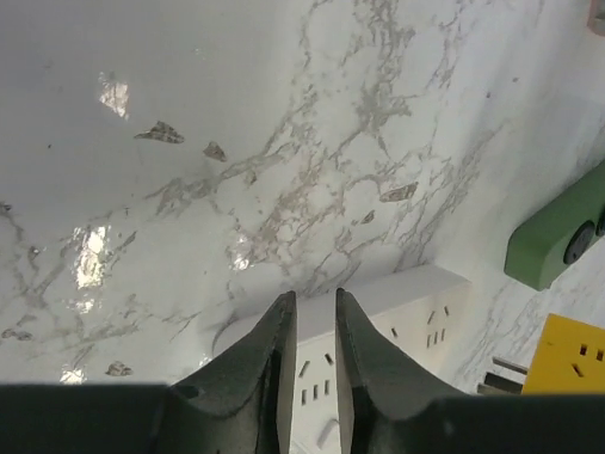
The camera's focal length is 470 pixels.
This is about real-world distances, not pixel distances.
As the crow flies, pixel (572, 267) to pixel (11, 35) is 48.8 centimeters.
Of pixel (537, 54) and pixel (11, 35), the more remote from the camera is pixel (537, 54).
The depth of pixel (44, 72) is 12.3 centimeters.
